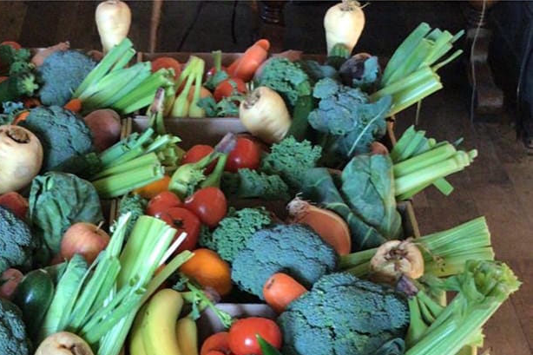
### Guess how far the banana bunch near <164, 347> is from the lens.
(a) 1 foot
(b) 5 feet
(c) 2 feet
(d) 3 feet
(b)

